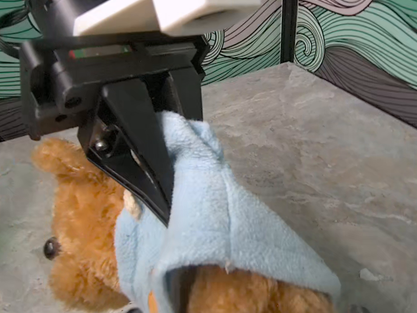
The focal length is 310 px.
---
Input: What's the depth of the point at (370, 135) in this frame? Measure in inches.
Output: 21.4 inches.
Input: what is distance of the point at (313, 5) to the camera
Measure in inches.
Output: 29.7 inches.
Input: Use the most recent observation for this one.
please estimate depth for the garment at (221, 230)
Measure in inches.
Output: 5.0 inches.
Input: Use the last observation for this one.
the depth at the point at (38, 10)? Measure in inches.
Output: 7.3 inches.
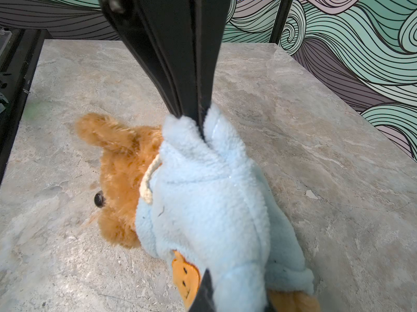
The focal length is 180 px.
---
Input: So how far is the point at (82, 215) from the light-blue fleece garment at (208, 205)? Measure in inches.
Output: 9.0 inches.
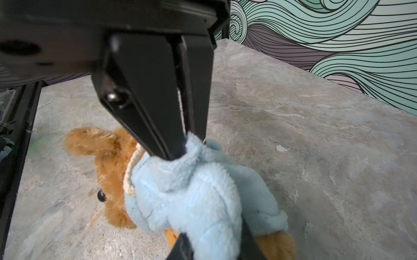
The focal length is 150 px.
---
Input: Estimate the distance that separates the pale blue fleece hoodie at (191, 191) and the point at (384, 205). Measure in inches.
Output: 11.6 inches.
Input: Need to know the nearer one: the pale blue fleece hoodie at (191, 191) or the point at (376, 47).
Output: The pale blue fleece hoodie at (191, 191).
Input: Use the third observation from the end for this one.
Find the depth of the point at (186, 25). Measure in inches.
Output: 4.3 inches.
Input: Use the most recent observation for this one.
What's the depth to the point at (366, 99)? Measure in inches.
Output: 13.8 inches.
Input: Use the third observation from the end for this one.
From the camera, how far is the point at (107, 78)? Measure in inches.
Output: 5.9 inches.
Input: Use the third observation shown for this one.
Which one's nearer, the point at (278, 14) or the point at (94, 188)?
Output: The point at (94, 188).
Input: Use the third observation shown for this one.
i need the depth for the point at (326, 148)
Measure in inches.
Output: 10.5 inches.
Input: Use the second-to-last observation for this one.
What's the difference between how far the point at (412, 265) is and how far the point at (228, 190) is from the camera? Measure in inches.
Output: 5.7 inches.
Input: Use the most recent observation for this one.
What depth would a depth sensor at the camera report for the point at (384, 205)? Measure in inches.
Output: 7.7 inches.
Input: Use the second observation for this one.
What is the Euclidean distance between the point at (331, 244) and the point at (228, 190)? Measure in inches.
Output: 9.9 inches.
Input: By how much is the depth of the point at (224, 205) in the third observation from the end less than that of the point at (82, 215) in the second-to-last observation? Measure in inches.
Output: 4.0 inches.
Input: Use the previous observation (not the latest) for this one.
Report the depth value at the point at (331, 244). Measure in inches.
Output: 9.0 inches.
